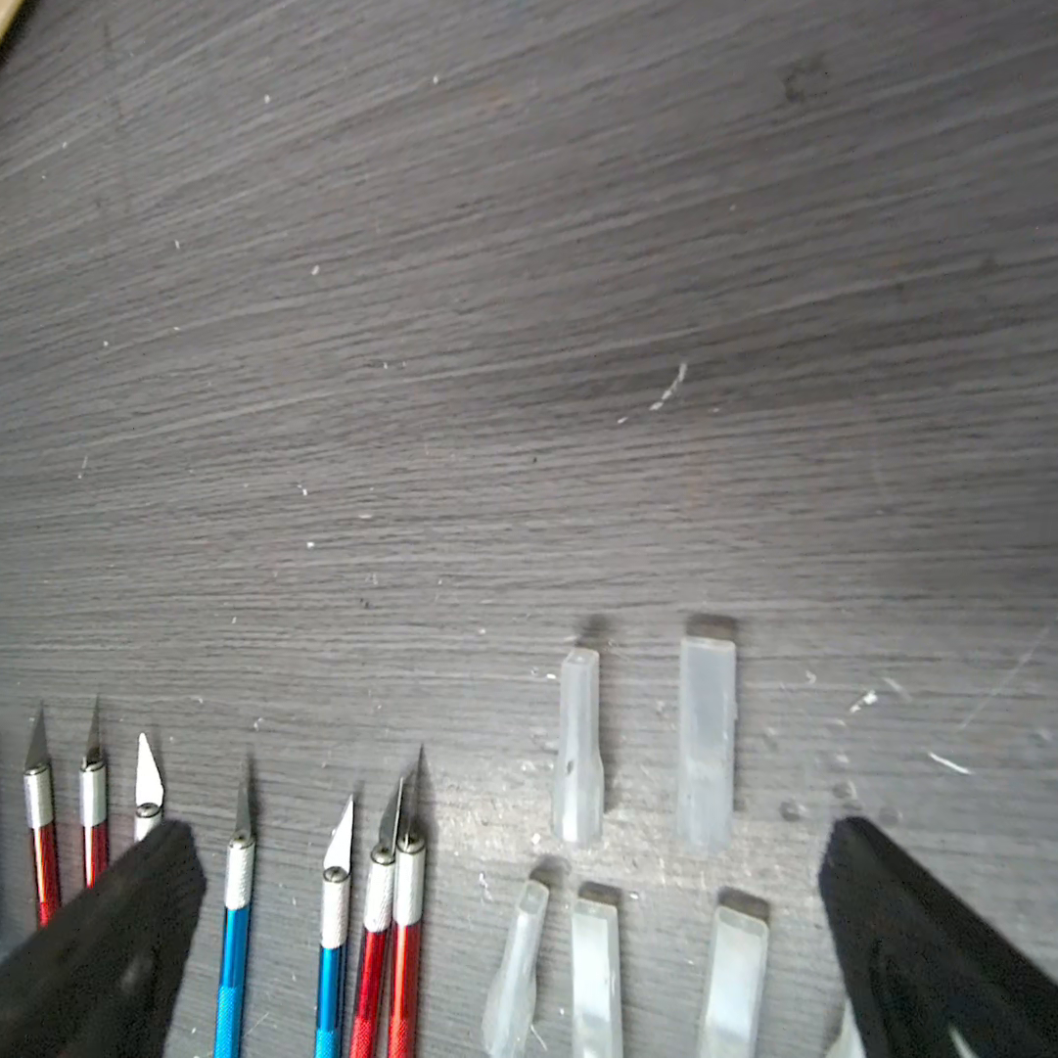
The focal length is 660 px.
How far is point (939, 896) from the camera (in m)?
0.076
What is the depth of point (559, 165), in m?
0.152
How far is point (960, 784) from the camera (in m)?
0.130
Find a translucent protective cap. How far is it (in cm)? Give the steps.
Position in the image: (579, 758)
Endpoints: (578, 647), (578, 845)
Apparent size = 845 − 647 = 198 px
True size ≈ 4.7 cm
Depth = focal length × true size / apparent size = 660 × 4.7 / 198 = 15.7 cm
